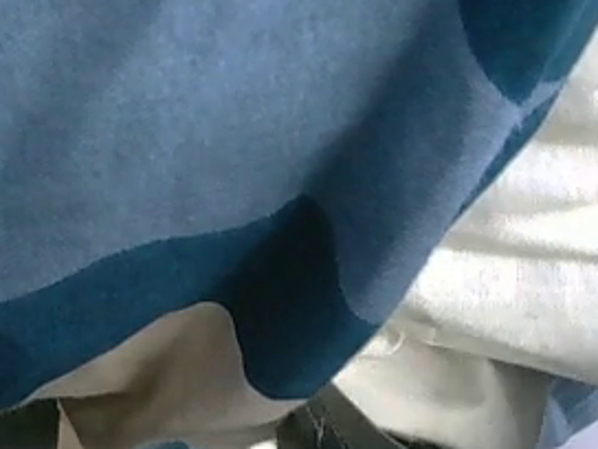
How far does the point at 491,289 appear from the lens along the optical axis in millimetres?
136

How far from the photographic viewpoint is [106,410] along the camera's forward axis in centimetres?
13.2

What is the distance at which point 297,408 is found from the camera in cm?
12.0

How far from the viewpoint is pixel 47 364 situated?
0.349 feet

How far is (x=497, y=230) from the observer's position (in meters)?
0.13

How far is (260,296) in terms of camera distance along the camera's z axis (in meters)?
0.11
